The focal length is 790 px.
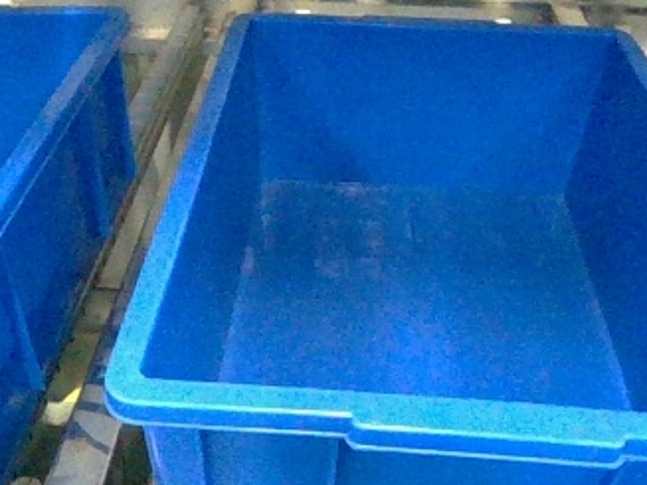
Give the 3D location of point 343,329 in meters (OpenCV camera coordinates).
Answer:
(0.016, 0.071, 0.641)

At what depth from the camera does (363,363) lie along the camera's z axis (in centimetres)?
61.3

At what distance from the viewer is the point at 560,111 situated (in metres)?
0.780

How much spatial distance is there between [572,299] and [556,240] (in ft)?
0.307

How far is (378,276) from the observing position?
0.700 m

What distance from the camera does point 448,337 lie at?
636 millimetres

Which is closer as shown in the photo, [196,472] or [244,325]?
[196,472]

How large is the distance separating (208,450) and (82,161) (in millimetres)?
334

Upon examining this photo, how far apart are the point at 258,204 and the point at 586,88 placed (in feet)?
1.082

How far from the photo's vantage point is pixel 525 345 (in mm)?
630

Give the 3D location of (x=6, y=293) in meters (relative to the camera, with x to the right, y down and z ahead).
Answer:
(-0.198, 0.032, 0.485)

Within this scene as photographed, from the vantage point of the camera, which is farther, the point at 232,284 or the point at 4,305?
the point at 232,284

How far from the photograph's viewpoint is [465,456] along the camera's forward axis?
347mm

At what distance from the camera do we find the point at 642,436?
334 mm

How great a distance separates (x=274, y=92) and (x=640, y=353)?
42.0cm

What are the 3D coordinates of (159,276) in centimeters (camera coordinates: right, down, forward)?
(-9.0, 1.9, 43.0)

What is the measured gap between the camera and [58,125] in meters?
0.546

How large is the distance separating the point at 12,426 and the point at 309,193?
1.359ft

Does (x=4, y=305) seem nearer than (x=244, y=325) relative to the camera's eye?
Yes

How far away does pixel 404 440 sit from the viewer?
337mm

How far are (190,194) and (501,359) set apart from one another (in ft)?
0.908
